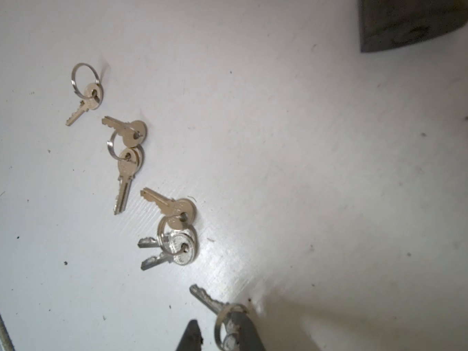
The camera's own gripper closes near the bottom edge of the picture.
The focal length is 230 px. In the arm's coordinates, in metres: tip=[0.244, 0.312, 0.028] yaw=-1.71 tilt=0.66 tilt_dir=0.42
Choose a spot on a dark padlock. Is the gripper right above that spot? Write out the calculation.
Dark padlock: at (398, 23)
Spot straight below the gripper: (233, 312)
Error right in the image ~ 0.069 m
Error up in the image ~ 0.109 m
Image right, in the arm's axes = (cos(yaw), sin(yaw)) = (cos(-1.71), sin(-1.71)) = (-0.139, -0.990)
Image up, in the arm's axes = (-sin(yaw), cos(yaw)) = (0.990, -0.139)
Move = error right * image right + error up * image up = 0.069 * (-0.139, -0.990) + 0.109 * (0.990, -0.139) = (0.098, -0.083) m
Goal = tip + move = (0.244, 0.312) + (0.098, -0.083) = (0.342, 0.229) m
Length of the move = sqrt(0.098**2 + (-0.083)**2) = 0.128 m
Lined up (within 0.02 m)? 0.128 >= 0.02, so no
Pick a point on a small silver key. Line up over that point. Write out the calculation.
Small silver key: at (128, 166)
Spot straight below the gripper: (233, 312)
Error right in the image ~ -0.068 m
Error up in the image ~ 0.074 m
Image right, in the arm's axes = (cos(yaw), sin(yaw)) = (cos(-1.71), sin(-1.71)) = (-0.139, -0.990)
Image up, in the arm's axes = (-sin(yaw), cos(yaw)) = (0.990, -0.139)
Move = error right * image right + error up * image up = -0.068 * (-0.139, -0.990) + 0.074 * (0.990, -0.139) = (0.083, 0.057) m
Goal = tip + move = (0.244, 0.312) + (0.083, 0.057) = (0.327, 0.369) m
Length of the move = sqrt(0.083**2 + 0.057**2) = 0.101 m
Lined up before the move (within 0.02 m)? 0.101 >= 0.02, so no
